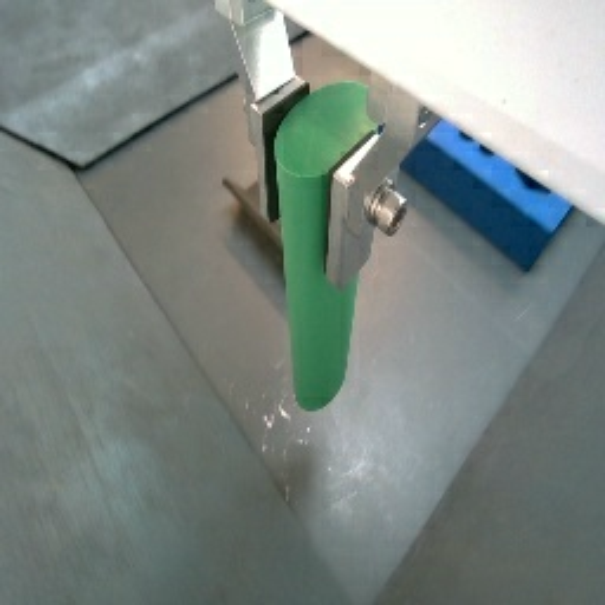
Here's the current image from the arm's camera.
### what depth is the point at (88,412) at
Approx. 249 mm.

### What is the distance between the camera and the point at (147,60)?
Approx. 514 mm.

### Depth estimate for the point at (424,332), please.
Approx. 371 mm.

